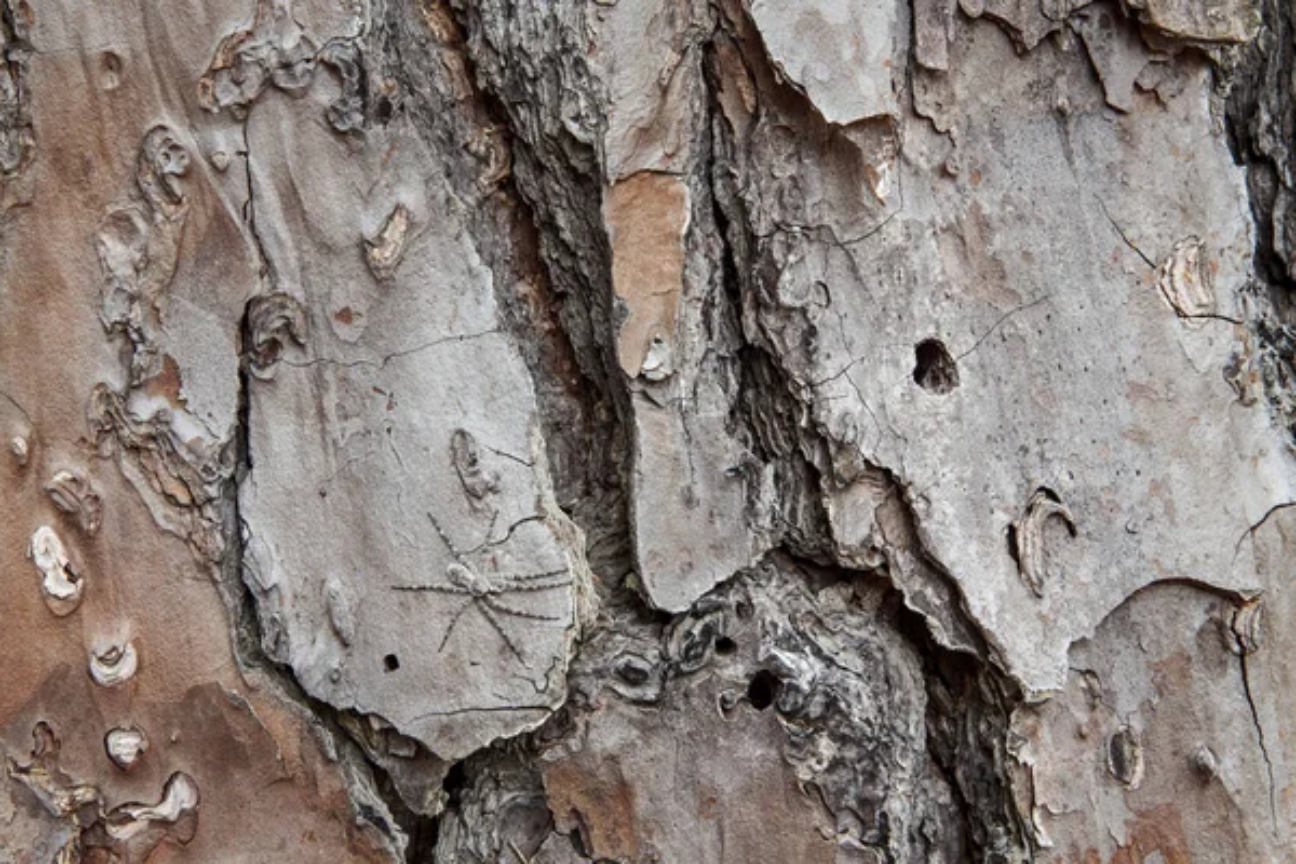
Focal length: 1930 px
How big is the curled bark piece at <1035, 536> along its longest side?
about 17 mm
I need the width of the camouflaged spider.
about 30 mm
Distance of the camouflaged spider from the lens?
about 328 mm
